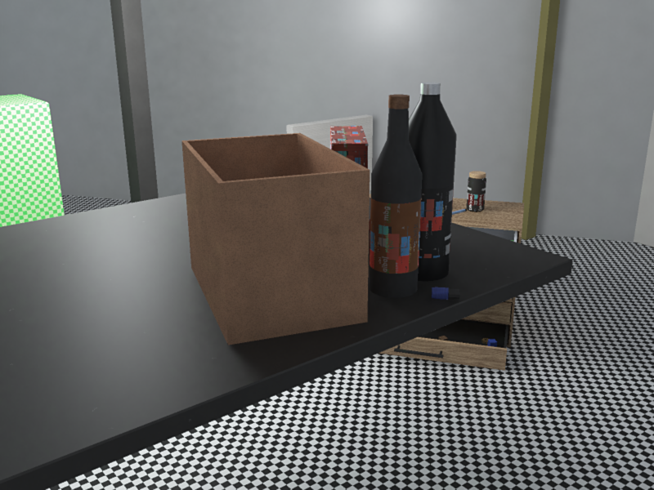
| the surface at (17, 278)/the surface at (373, 358) farther from lens | the surface at (373, 358) |
| the plug @ (445, 293) depth value | 102.1 cm |
| range to the surface at (39, 265) | 116.9 cm |
